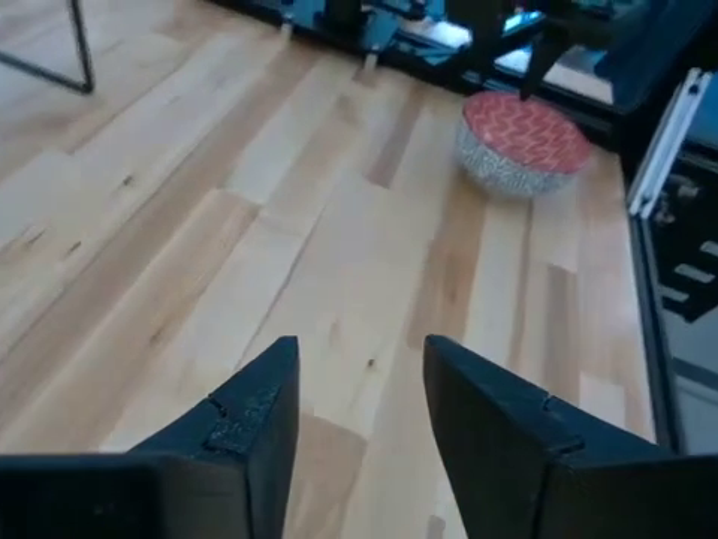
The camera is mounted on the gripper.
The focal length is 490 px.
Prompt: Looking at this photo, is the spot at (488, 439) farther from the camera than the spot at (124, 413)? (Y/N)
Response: N

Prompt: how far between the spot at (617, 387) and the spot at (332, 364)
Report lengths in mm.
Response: Roughly 212 mm in a straight line.

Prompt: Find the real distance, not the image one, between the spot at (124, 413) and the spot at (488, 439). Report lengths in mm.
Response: That's roughly 242 mm.

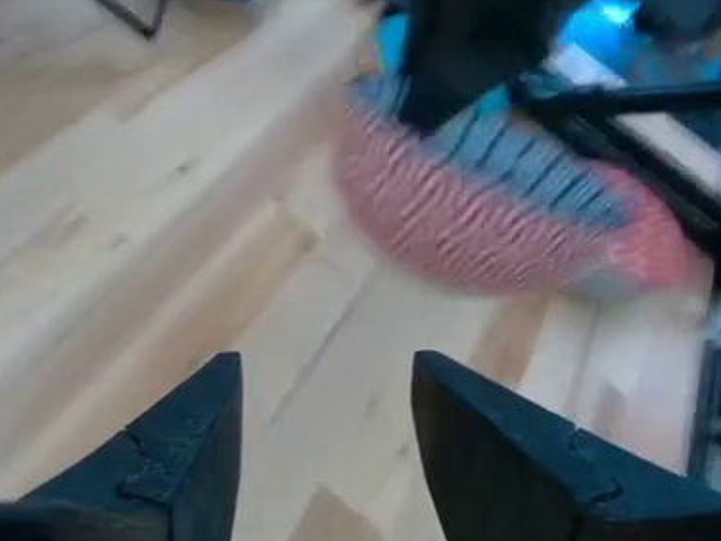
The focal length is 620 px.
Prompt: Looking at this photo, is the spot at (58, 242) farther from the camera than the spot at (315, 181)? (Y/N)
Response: N

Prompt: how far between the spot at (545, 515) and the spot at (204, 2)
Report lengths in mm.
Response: Roughly 543 mm in a straight line.

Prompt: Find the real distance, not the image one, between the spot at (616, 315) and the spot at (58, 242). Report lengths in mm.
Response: That's roughly 452 mm.

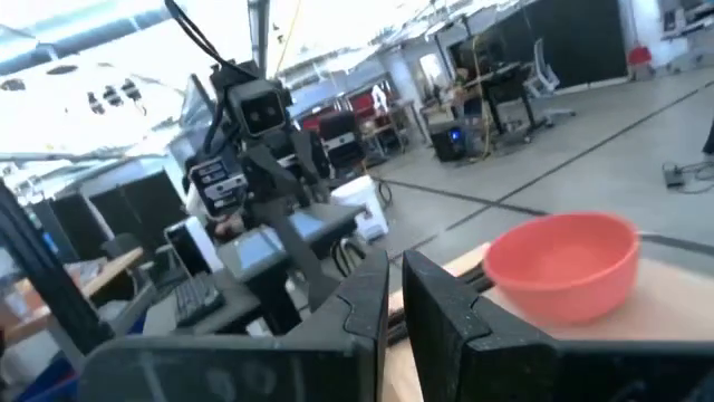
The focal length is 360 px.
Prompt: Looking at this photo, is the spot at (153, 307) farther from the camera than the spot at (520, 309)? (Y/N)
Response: Y

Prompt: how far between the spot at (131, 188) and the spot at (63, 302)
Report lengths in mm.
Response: Roughly 4217 mm in a straight line.

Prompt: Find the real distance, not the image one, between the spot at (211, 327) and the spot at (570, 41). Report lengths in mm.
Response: That's roughly 6647 mm.

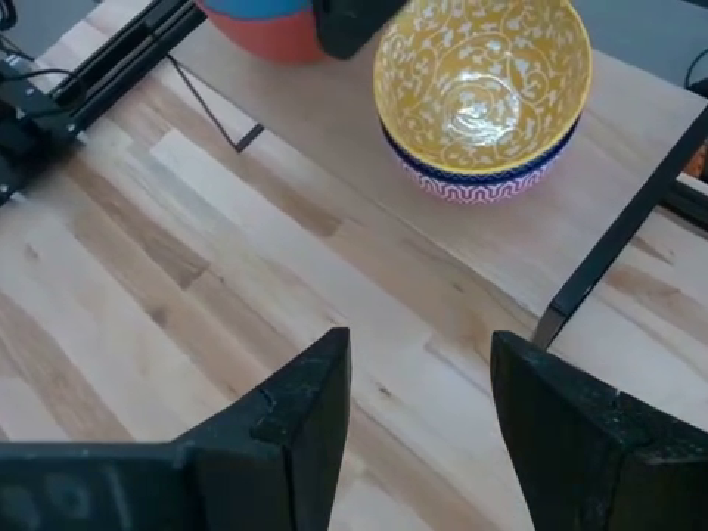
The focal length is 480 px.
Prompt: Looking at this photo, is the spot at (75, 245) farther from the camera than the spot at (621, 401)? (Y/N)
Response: Y

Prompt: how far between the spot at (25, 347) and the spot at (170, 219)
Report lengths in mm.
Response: Roughly 204 mm in a straight line.

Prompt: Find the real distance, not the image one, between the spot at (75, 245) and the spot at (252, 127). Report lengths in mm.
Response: That's roughly 249 mm.

